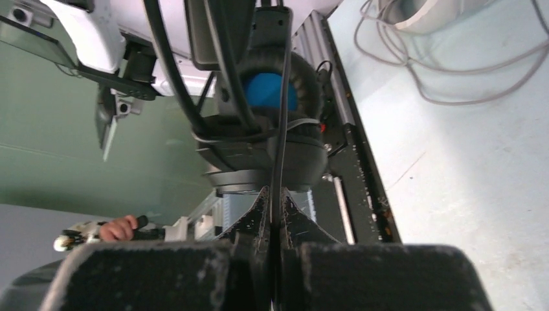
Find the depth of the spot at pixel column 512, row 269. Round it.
about 10 inches
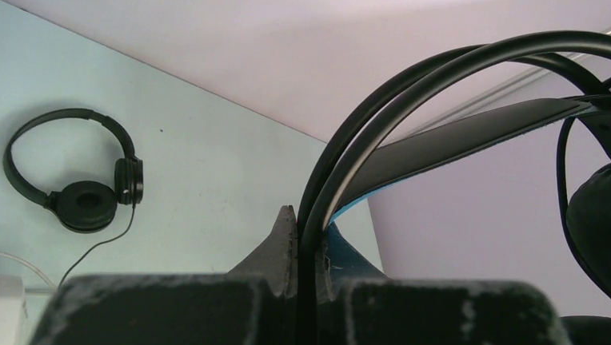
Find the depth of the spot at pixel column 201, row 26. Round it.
about 24 inches
